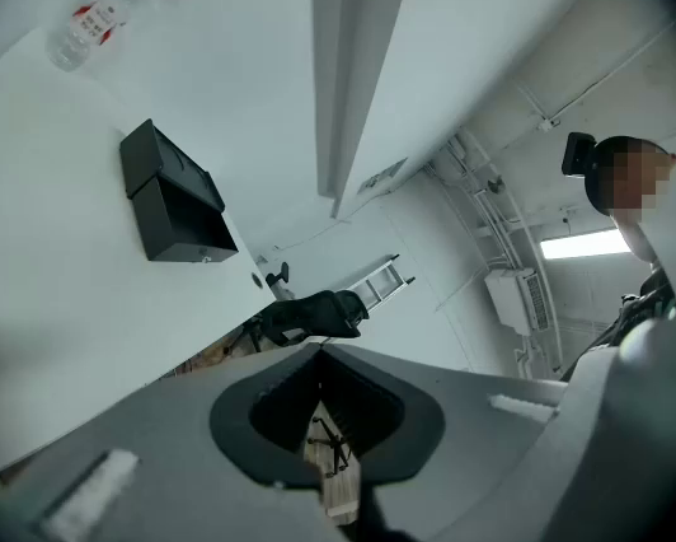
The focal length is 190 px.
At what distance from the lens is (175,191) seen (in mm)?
253

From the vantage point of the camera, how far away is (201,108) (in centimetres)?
35.9

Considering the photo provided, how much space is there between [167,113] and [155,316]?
0.55 m

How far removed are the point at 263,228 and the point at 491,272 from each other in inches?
121.64

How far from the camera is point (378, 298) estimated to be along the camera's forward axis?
96.59 inches

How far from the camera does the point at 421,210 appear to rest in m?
2.64

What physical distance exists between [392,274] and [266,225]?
1.70 meters

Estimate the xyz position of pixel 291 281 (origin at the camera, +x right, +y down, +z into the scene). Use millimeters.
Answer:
(-558, 136, 2277)

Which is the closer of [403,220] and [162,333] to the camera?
[162,333]

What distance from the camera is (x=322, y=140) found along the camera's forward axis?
3.002ft

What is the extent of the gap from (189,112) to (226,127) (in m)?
0.15

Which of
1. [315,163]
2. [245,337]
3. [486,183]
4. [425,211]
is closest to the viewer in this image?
[315,163]

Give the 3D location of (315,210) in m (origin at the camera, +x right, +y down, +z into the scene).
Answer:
(-0.231, -0.646, 1.971)

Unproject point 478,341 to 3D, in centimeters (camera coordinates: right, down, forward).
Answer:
(229.7, 117.6, 277.1)

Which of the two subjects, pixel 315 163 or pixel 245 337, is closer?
pixel 315 163

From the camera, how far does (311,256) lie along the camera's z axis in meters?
2.33

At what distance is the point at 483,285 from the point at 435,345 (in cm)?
126.9

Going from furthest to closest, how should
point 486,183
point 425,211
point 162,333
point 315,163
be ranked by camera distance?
point 425,211 > point 486,183 > point 315,163 > point 162,333

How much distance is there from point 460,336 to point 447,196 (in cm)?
212.1

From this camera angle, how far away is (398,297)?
252.6 cm

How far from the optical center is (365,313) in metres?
1.32

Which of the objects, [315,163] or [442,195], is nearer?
[315,163]

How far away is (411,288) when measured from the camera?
2.57m
